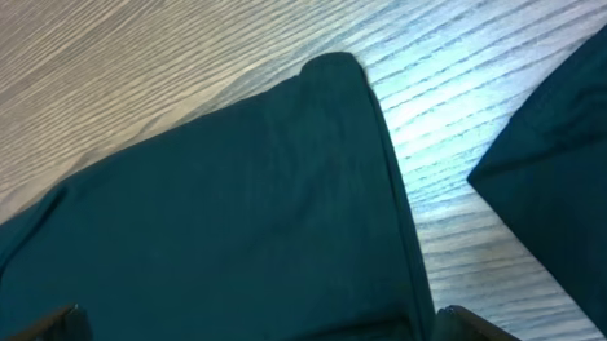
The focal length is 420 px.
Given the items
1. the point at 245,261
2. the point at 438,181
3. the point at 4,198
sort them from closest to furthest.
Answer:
the point at 438,181
the point at 245,261
the point at 4,198

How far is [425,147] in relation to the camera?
0.252 meters

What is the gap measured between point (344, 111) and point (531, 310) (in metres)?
0.147

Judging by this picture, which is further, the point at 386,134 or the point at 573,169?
the point at 386,134

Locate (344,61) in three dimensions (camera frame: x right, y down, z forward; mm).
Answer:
(24, -66, 258)

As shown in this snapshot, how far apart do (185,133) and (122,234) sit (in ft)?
0.334

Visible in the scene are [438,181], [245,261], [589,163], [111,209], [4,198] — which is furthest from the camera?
[4,198]

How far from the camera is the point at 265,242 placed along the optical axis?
28.3cm

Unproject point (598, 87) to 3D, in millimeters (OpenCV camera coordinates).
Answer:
(142, -40, 218)

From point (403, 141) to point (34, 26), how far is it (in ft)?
1.124

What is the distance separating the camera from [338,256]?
26.6 centimetres

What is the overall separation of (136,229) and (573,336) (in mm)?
287

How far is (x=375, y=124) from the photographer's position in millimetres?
253

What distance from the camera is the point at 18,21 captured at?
1.208ft

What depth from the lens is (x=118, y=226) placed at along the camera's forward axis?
0.326m

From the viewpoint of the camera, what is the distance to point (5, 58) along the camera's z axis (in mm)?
373

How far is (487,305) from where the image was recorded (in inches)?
9.43

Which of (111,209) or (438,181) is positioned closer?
(438,181)

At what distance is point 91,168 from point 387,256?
0.245 metres

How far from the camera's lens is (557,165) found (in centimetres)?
22.4

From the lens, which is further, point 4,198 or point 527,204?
point 4,198

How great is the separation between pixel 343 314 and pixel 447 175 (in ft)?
0.345

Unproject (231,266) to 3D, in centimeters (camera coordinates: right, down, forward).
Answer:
(-5.1, 6.8, 29.1)
